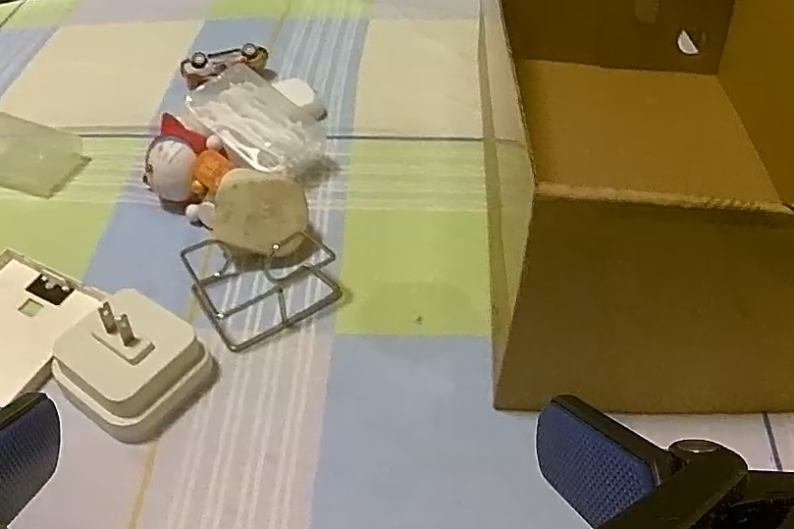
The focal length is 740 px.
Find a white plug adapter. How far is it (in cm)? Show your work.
Location: (129, 363)
Opposite edges: (81, 408), (179, 318)
Size in pixels = sqrt((179 - 81)^2 + (408 - 318)^2) = 133 px
True size ≈ 6.3 cm
Depth = focal length * true size / size in pixels = 740 * 6.3 / 133 = 35.1 cm
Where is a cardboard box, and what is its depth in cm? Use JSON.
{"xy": [728, 222], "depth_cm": 23.3}
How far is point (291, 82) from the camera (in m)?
0.519
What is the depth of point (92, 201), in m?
0.464
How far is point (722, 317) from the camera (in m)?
0.264
